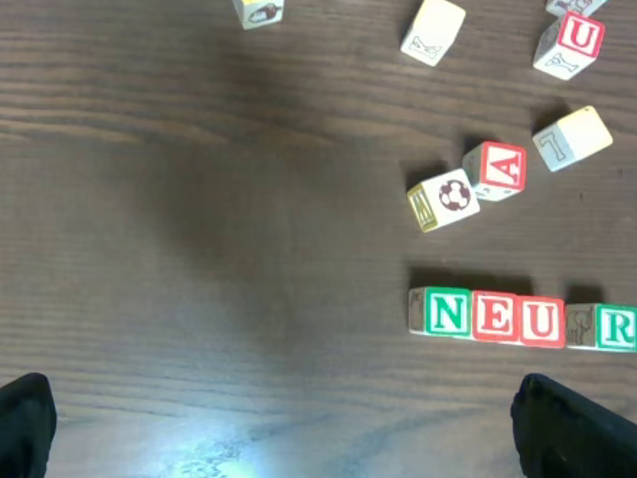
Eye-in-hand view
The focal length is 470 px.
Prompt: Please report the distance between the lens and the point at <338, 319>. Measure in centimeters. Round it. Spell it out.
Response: thirty-one centimetres

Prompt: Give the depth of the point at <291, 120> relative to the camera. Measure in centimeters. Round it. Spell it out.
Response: thirty-three centimetres

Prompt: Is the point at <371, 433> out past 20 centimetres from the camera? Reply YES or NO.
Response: YES

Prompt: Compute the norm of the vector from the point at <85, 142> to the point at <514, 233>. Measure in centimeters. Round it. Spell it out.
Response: thirty-one centimetres

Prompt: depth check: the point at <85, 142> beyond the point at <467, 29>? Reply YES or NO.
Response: NO

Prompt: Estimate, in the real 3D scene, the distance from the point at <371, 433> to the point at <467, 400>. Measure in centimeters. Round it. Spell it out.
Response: seven centimetres

